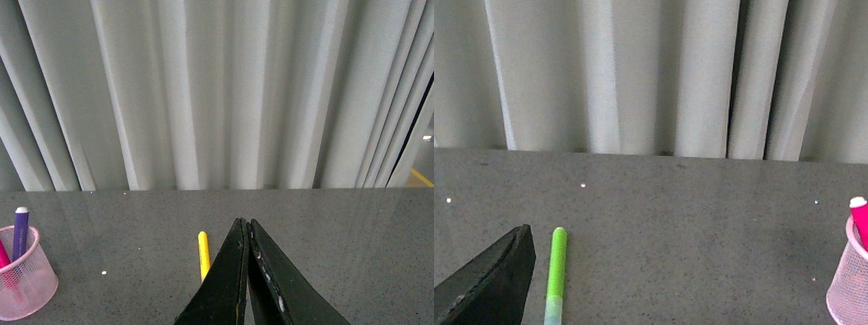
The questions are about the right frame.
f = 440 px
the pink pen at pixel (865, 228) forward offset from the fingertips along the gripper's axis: 206mm
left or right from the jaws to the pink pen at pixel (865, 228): right
